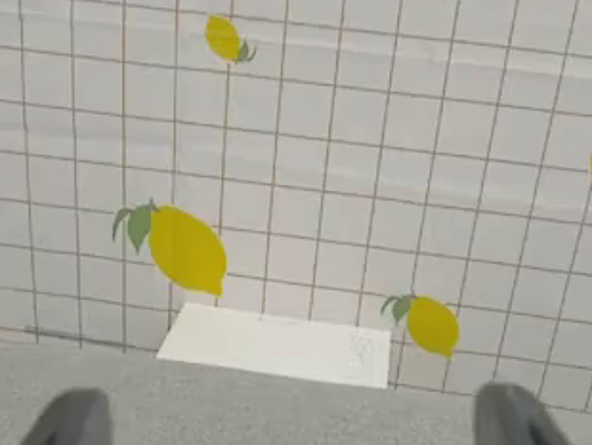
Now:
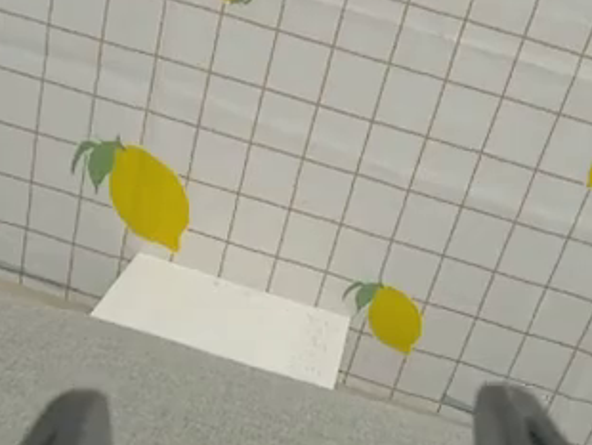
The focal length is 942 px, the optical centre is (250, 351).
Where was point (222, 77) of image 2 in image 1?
[237, 130]
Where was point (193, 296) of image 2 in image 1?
[242, 335]
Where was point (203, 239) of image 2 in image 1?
[242, 281]
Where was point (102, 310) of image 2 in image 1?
[158, 360]
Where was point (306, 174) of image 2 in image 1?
[329, 205]
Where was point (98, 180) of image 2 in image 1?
[138, 242]
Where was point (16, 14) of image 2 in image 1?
[43, 105]
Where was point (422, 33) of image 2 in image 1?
[415, 59]
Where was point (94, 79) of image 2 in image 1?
[122, 151]
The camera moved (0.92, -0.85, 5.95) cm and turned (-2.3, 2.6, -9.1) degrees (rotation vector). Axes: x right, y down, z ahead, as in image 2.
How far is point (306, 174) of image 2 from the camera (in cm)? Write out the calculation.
Match in image 1: (329, 205)
Lens distortion: small
Without the rotation = (329, 205) rotated by (2.3, -2.6, 9.1) degrees = (312, 178)
Disparity in x = 312 - 306 = 6 px, too small to triangulate
Depth ≈ 86.4 cm
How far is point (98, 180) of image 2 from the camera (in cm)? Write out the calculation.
Match in image 1: (138, 242)
Lens distortion: small
Without the rotation = (138, 242) rotated by (2.3, -2.6, 9.1) degrees = (116, 183)
Disparity in x = 116 - 98 = 18 px
Pixels from centre = 116 - 250 = -134 px
Depth = (focal length · move right - pixels from centre · move ahead) / disparity = (942 · 0.92 - (-134) · 5.95) / 18 = (866.64 - (-797.3)) / 18 = 1663.94 / 18 = 92.4 cm
